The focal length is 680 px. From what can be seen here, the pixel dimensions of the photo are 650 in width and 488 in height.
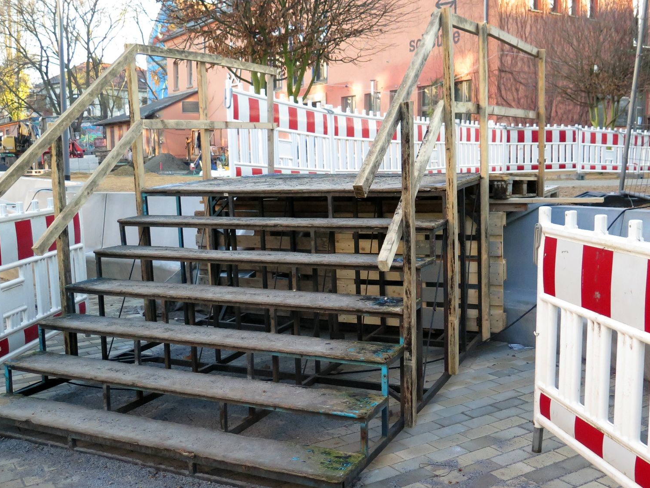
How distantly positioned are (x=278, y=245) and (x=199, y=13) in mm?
9619

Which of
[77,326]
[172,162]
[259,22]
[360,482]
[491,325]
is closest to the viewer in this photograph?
[360,482]

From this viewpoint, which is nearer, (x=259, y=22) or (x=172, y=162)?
(x=259, y=22)

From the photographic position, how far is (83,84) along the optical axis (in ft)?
170

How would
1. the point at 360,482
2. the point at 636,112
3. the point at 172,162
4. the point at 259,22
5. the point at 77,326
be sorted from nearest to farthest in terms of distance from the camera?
the point at 360,482, the point at 77,326, the point at 259,22, the point at 636,112, the point at 172,162

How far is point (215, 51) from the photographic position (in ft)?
49.1

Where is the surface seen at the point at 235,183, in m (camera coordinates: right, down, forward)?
(-0.79, -0.54, 5.98)

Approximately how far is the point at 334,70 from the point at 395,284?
27.6m

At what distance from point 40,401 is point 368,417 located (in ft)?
6.92

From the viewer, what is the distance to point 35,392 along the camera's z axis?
171 inches

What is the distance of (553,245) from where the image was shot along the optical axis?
3195mm

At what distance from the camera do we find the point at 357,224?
15.0 feet

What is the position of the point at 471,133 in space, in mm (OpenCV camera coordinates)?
(3326, -2507, 15459)

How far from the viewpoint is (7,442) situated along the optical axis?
3.80m

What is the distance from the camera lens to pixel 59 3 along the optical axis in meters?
21.3

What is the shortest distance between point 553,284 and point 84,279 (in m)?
4.07

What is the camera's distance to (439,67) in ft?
86.9

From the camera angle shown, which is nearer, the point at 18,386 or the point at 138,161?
the point at 18,386

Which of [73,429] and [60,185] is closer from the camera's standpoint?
[73,429]

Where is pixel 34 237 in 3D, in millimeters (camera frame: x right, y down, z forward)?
(-2320, -54, 5335)

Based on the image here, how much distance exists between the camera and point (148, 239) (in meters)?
5.42

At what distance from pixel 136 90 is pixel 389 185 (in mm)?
2298

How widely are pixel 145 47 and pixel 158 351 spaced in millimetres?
2505
